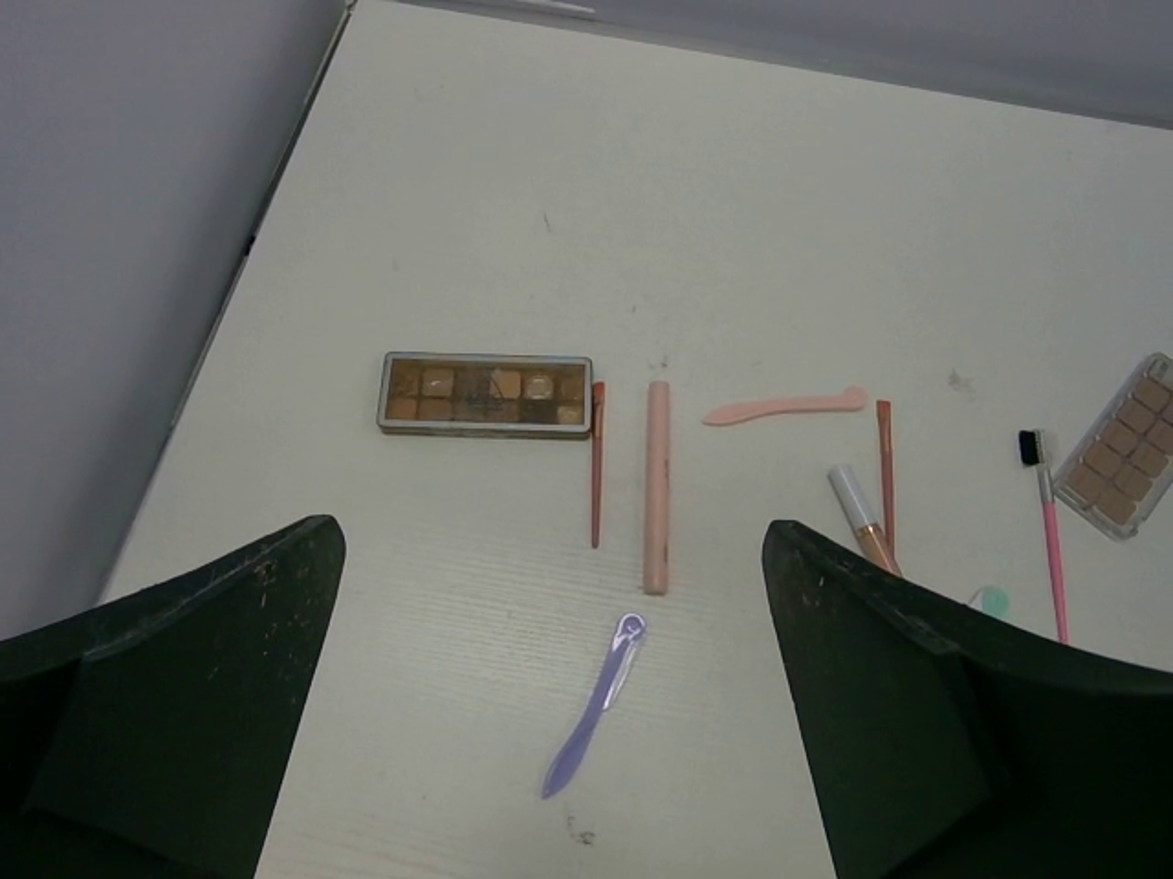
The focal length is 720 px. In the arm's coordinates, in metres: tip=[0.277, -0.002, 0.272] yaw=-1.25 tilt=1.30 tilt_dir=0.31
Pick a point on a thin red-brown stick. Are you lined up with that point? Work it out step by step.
Thin red-brown stick: pixel (887, 467)
Going straight down, the gripper lands at: (549, 674)
Error right in the image ≈ 0.204 m
Error up in the image ≈ 0.122 m
Image right, in the arm's axes = (cos(yaw), sin(yaw)) = (cos(-1.25), sin(-1.25)) = (0.315, -0.949)
Image up, in the arm's axes = (-sin(yaw), cos(yaw)) = (0.949, 0.315)
Move = error right × image right + error up × image up = 0.204 × (0.315, -0.949) + 0.122 × (0.949, 0.315) = (0.180, -0.155) m
Goal = tip + move = (0.277, -0.002) + (0.180, -0.155) = (0.457, -0.157) m
Distance to move = √(0.180² + (-0.155)²) = 0.238 m
Lined up (within 0.02 m)? 0.238 ≥ 0.02, so no
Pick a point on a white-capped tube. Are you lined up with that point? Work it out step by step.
White-capped tube: pixel (860, 515)
Going straight down, the gripper lands at: (549, 674)
Error right in the image ≈ 0.180 m
Error up in the image ≈ 0.090 m
Image right, in the arm's axes = (cos(yaw), sin(yaw)) = (cos(-1.25), sin(-1.25)) = (0.315, -0.949)
Image up, in the arm's axes = (-sin(yaw), cos(yaw)) = (0.949, 0.315)
Move = error right × image right + error up × image up = 0.180 × (0.315, -0.949) + 0.090 × (0.949, 0.315) = (0.142, -0.142) m
Goal = tip + move = (0.277, -0.002) + (0.142, -0.142) = (0.419, -0.144) m
Distance to move = √(0.142² + (-0.142)²) = 0.201 m
Lined up (within 0.02 m)? 0.201 ≥ 0.02, so no
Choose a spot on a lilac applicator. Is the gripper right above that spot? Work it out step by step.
Lilac applicator: pixel (596, 704)
Going straight down, the gripper lands at: (549, 674)
Error right in the image ≈ 0.026 m
Error up in the image ≈ -0.015 m
Image right, in the arm's axes = (cos(yaw), sin(yaw)) = (cos(-1.25), sin(-1.25)) = (0.315, -0.949)
Image up, in the arm's axes = (-sin(yaw), cos(yaw)) = (0.949, 0.315)
Move = error right × image right + error up × image up = 0.026 × (0.315, -0.949) + (-0.015) × (0.949, 0.315) = (-0.006, -0.029) m
Goal = tip + move = (0.277, -0.002) + (-0.006, -0.029) = (0.271, -0.031) m
Distance to move = √((-0.006)² + (-0.029)²) = 0.030 m
Lined up (within 0.02 m)? 0.030 ≥ 0.02, so no
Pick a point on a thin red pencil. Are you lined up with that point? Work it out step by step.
Thin red pencil: pixel (596, 467)
Going straight down, the gripper lands at: (549, 674)
Error right in the image ≈ 0.026 m
Error up in the image ≈ 0.119 m
Image right, in the arm's axes = (cos(yaw), sin(yaw)) = (cos(-1.25), sin(-1.25)) = (0.315, -0.949)
Image up, in the arm's axes = (-sin(yaw), cos(yaw)) = (0.949, 0.315)
Move = error right × image right + error up × image up = 0.026 × (0.315, -0.949) + 0.119 × (0.949, 0.315) = (0.121, 0.013) m
Goal = tip + move = (0.277, -0.002) + (0.121, 0.013) = (0.398, 0.011) m
Distance to move = √(0.121² + 0.013²) = 0.122 m
Lined up (within 0.02 m)? 0.122 ≥ 0.02, so no
